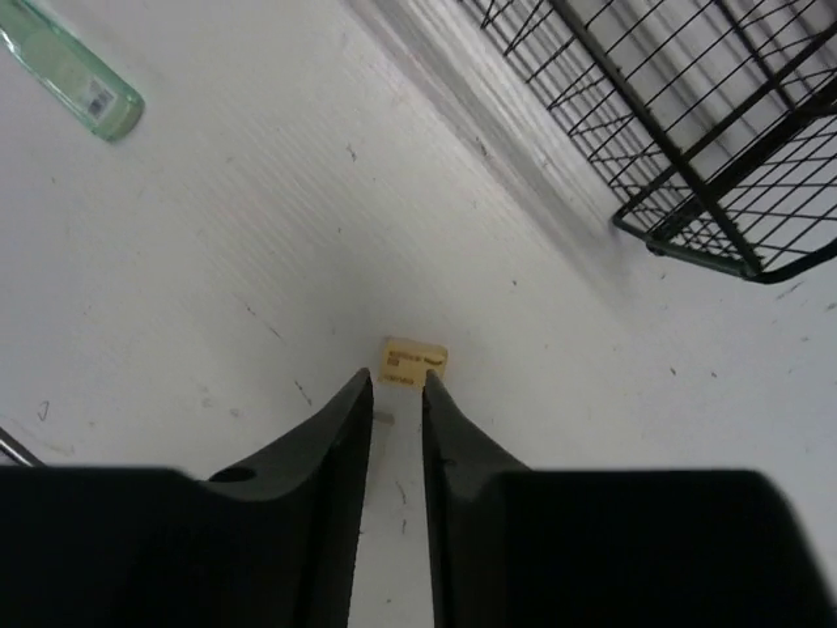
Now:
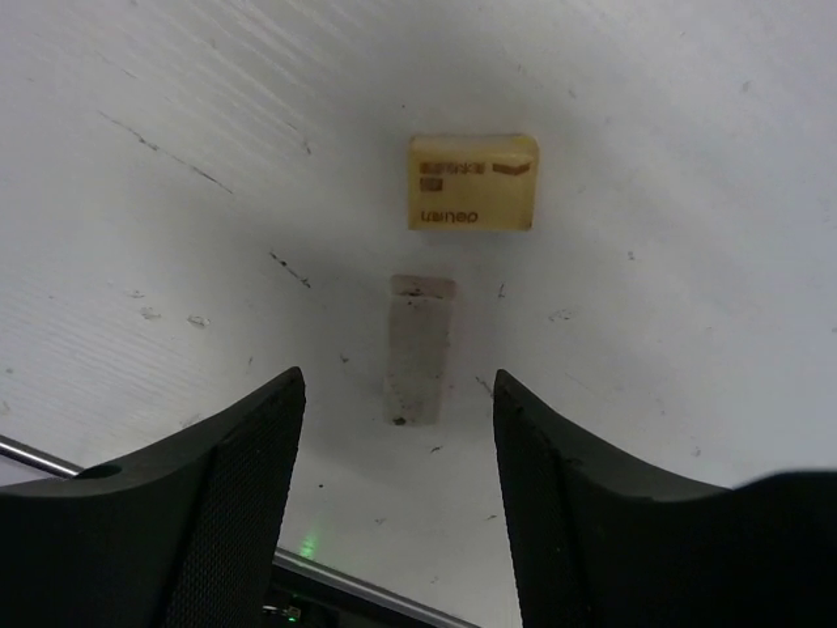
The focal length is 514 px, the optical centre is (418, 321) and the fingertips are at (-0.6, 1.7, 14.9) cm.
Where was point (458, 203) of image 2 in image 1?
[404, 373]
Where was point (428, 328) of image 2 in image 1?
[375, 440]
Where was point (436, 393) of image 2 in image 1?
[372, 485]
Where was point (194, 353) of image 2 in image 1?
[223, 433]
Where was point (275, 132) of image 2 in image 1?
[318, 321]
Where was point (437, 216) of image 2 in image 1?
[393, 378]
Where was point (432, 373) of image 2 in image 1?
[371, 469]
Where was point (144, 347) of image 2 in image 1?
[192, 423]
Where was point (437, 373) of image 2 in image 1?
[375, 471]
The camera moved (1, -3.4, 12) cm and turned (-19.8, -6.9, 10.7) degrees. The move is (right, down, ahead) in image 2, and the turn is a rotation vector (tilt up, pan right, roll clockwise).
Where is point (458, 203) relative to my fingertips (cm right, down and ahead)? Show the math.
In image 1: (404, 373)
Lens distortion: small
Corrected for the turn = (404, 373) rotated by (19.8, 6.9, -10.7) degrees = (460, 189)
Disparity in y = 189 - 203 = -14 px
Pixels from centre = 189 - 321 = -132 px
Depth = (focal length * move down - pixels from centre * move ahead) / disparity = (514 * (-3.4) - (-132) * 12) / (-14) = (-1747.6 - (-1584)) / (-14) = -163.6 / (-14) = 11.7 cm
Right of the camera = (x - centre x) * depth / focal length = (458 - 418) * 11.7 / 514 = 0.9 cm
Down from the camera = (y - centre y) * depth / focal length = (203 - 321) * 11.7 / 514 = -2.7 cm
From the fingertips = (right, down, depth) - fingertips = (0.9, -2.7, 11.7) - (-0.6, 1.7, 14.9) = (1.5, -4.4, -3.2) cm
Would the fingertips close on that exact spot? no
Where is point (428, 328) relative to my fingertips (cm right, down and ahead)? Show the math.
In image 1: (375, 440)
Lens distortion: small
Corrected for the turn = (375, 440) rotated by (19.8, 6.9, -10.7) degrees = (443, 261)
Disparity in y = 261 - 328 = -67 px
Pixels from centre = 261 - 321 = -60 px
Depth = (focal length * move down - pixels from centre * move ahead) / disparity = (514 * (-3.4) - (-60) * 12) / (-67) = (-1747.6 - (-720)) / (-67) = -1027.6 / (-67) = 15.3 cm
Right of the camera = (x - centre x) * depth / focal length = (428 - 418) * 15.3 / 514 = 0.3 cm
Down from the camera = (y - centre y) * depth / focal length = (328 - 321) * 15.3 / 514 = 0.2 cm
From the fingertips = (right, down, depth) - fingertips = (0.3, 0.2, 15.3) - (-0.6, 1.7, 14.9) = (0.9, -1.5, 0.4) cm
Would the fingertips close on that exact spot? maybe
